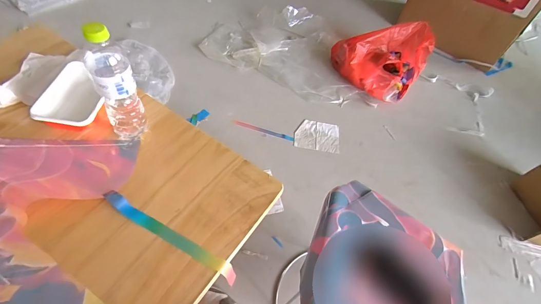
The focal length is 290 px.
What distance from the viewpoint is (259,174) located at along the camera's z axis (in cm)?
56.5

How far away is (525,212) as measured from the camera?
1044 mm

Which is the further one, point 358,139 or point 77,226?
point 358,139

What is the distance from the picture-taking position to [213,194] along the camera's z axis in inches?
20.77

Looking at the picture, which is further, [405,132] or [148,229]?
[405,132]

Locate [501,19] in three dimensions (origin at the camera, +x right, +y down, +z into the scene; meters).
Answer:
(1.310, -0.751, 1.673)

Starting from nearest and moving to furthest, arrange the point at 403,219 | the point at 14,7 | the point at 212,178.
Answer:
the point at 212,178, the point at 403,219, the point at 14,7

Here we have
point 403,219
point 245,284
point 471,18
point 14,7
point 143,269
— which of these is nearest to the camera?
point 143,269

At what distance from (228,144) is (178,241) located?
30.13 inches

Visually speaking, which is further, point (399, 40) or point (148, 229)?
point (399, 40)

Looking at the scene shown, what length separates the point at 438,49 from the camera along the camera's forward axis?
186.2cm

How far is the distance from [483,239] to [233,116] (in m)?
1.03

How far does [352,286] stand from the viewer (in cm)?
61.9

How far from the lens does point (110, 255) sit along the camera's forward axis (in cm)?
44.8

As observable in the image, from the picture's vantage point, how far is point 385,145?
4.205 feet

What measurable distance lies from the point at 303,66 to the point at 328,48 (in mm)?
242

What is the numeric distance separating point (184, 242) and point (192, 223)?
34mm

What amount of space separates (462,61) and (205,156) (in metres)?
1.87

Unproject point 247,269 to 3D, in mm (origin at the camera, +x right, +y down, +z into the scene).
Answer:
(-73, 368, 920)

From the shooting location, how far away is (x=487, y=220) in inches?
42.36

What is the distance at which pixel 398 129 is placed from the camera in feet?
4.41

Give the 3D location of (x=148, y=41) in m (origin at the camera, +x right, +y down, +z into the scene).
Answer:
(-0.614, -0.554, 1.477)

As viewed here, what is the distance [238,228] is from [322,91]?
1059mm
